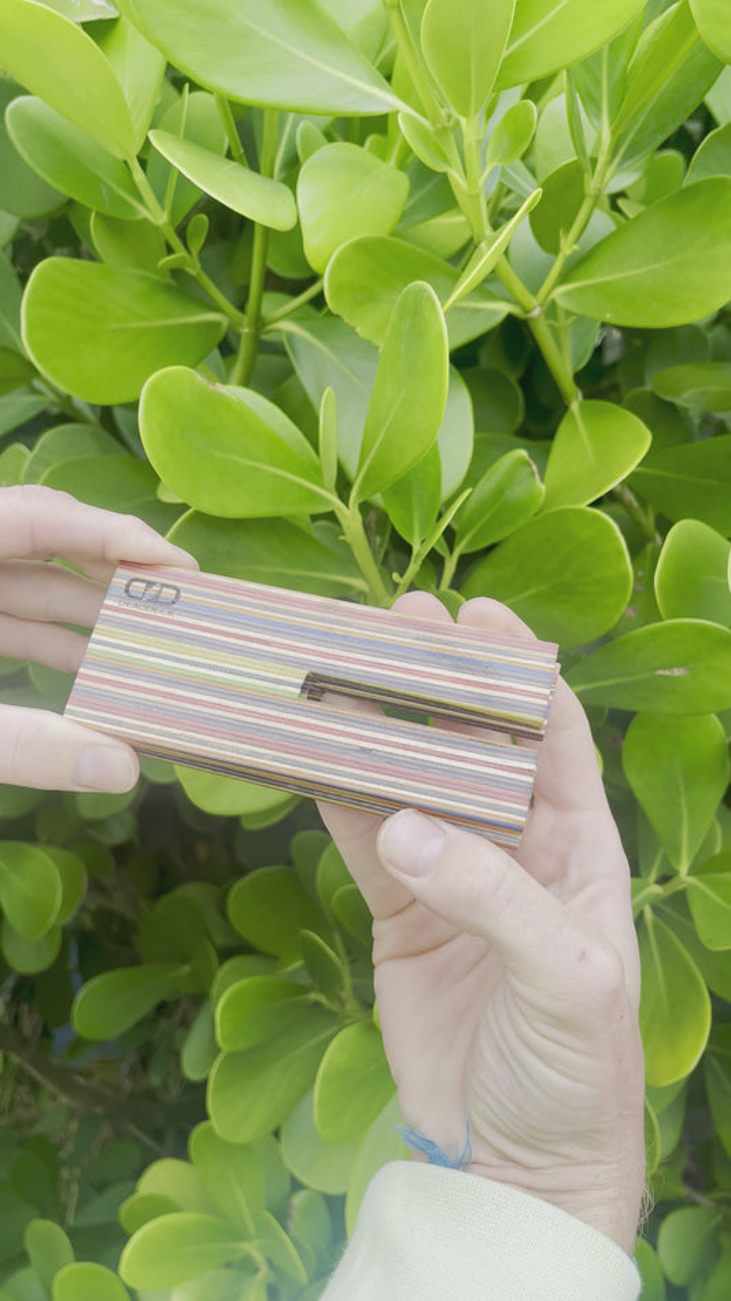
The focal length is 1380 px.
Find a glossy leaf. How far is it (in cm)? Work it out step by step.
Position in the image: (406, 393)
Endpoints: (381, 491), (431, 288)
Span in the image = sqrt((431 - 381)**2 + (491 - 288)**2) = 209 px
Physical span ~ 5.2 cm
Distance from the camera = focal length * physical span / span in the image = 1380 * 5.2 / 209 = 34.3 cm
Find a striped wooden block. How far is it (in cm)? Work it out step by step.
Position in the image: (309, 692)
Endpoints: (91, 647), (535, 745)
Span in the image = sqrt((535 - 91)**2 + (745 - 647)**2) = 455 px
Physical span ~ 12.4 cm
Distance from the camera = focal length * physical span / span in the image = 1380 * 12.4 / 455 = 37.6 cm
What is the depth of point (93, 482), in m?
0.421
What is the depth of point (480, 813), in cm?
36.0
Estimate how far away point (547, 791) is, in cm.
42.0
